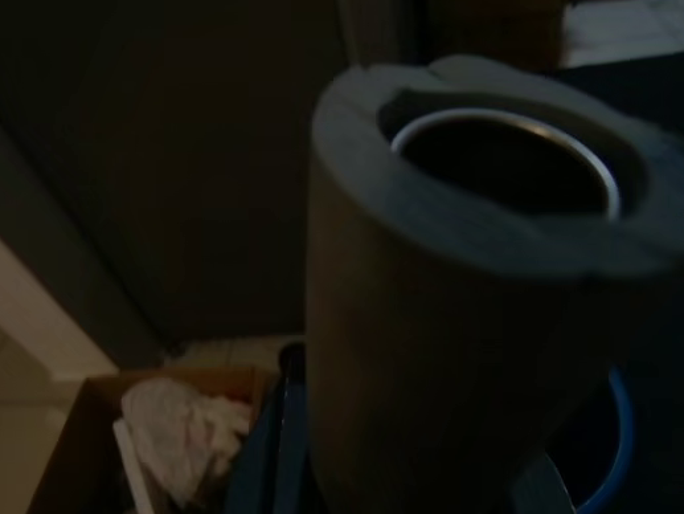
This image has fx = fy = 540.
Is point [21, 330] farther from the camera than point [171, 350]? Nope
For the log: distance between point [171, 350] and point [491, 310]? About 110.1 cm, straight-line.
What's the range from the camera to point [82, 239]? Looks like 85.9 cm.
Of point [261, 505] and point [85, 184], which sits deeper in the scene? That's point [85, 184].
